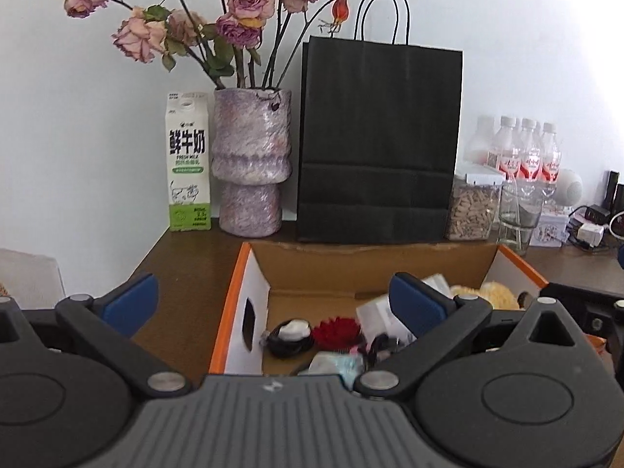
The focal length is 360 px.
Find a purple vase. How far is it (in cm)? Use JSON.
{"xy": [251, 144], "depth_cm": 54.6}
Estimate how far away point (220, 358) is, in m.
0.223
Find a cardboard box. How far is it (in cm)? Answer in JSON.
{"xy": [278, 280], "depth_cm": 42.4}
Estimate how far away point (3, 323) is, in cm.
7.1
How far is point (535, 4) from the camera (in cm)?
55.3
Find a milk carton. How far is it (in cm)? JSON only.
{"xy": [186, 109], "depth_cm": 57.3}
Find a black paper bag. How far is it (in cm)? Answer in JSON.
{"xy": [381, 107], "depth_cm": 54.2}
